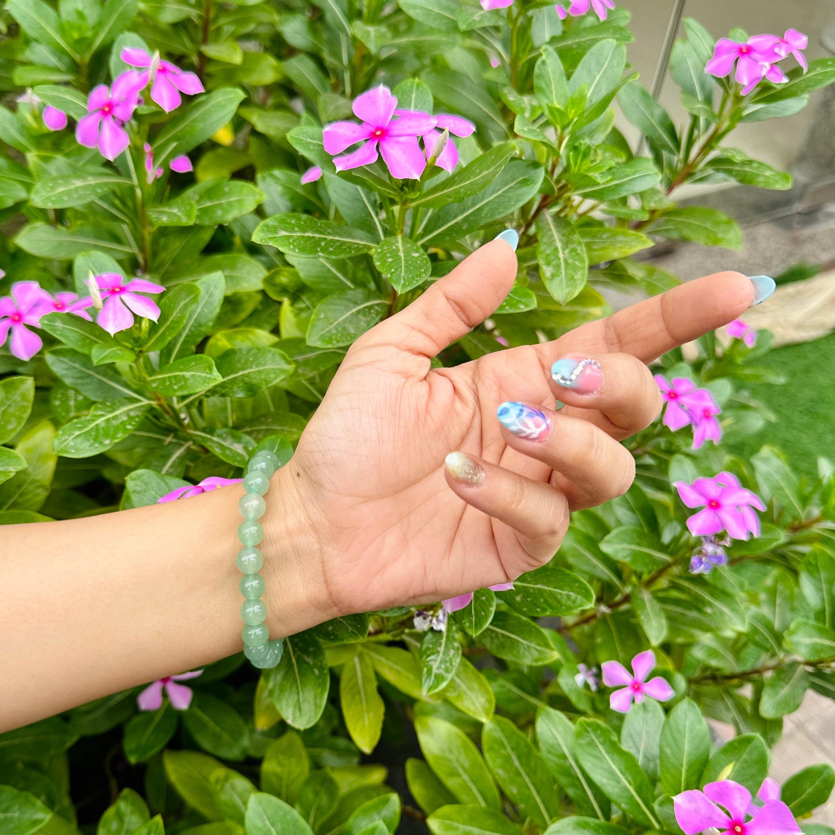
The camera is separated from the elastic bead bracelet located at (254,562) by 328 mm.
Looking through the camera, pixel (462,539) is about 343 mm away.
The camera sees pixel (206,601) at a depth of 338 mm.
The distance from the camera to pixel (139,384) comes out to 360 mm.
